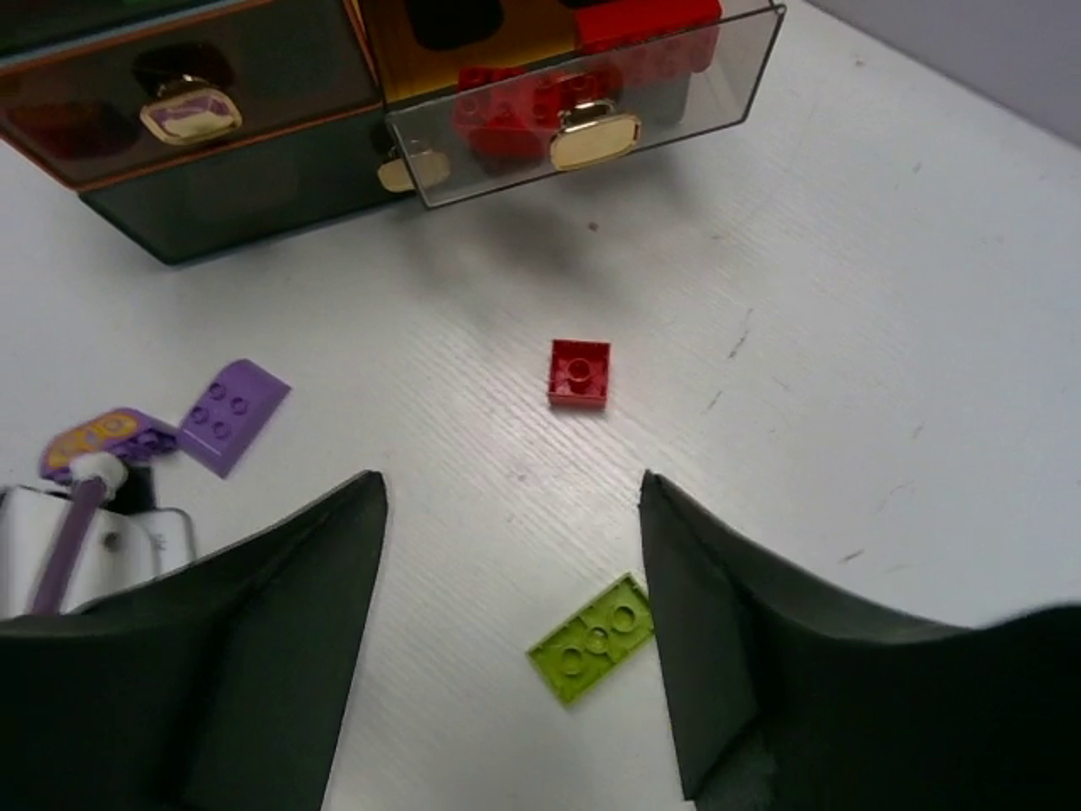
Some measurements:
**Report x, y, z in centimeters for the drawer knob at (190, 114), relative to the camera, with axes x forward, y left, z up.**
29.1, 15.6, 13.4

